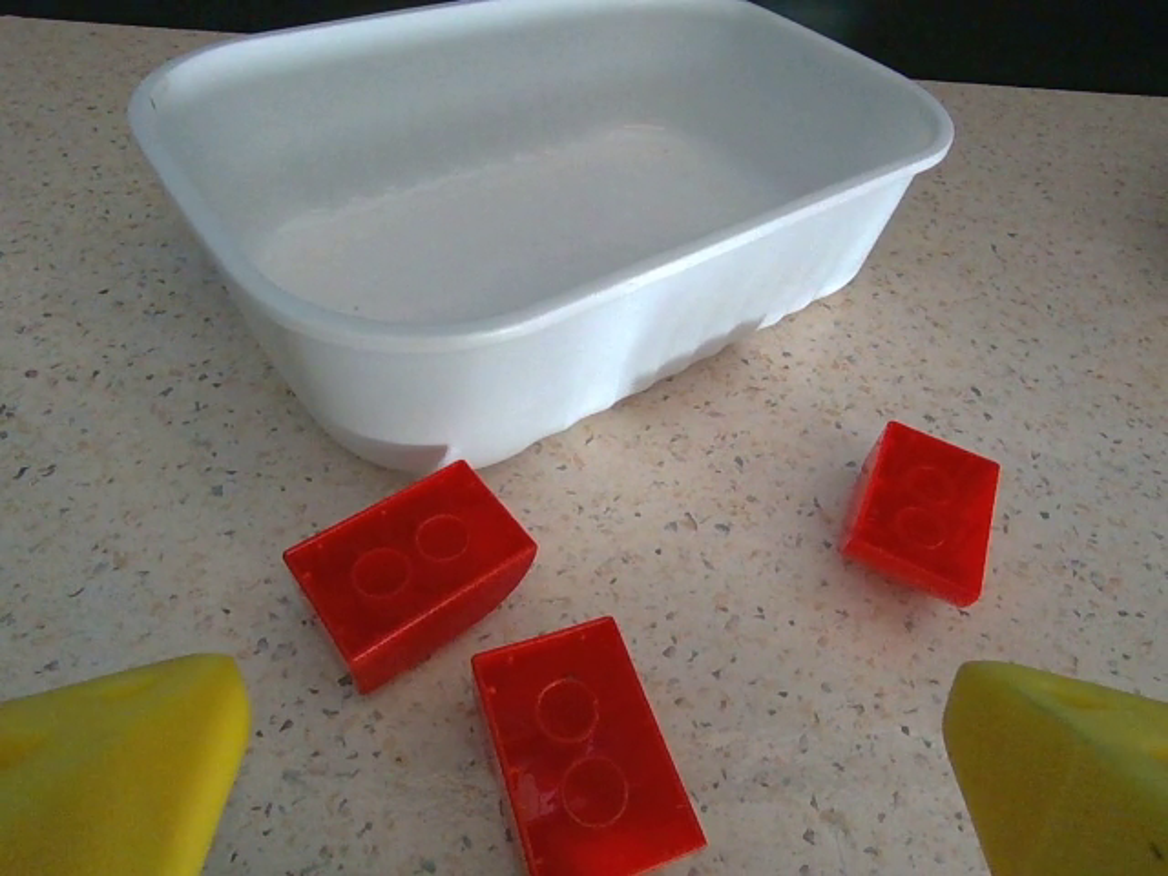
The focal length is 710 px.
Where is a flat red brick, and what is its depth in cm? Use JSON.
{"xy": [584, 749], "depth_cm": 13.7}
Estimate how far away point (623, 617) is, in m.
0.180
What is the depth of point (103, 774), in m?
0.068
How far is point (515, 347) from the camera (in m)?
0.159
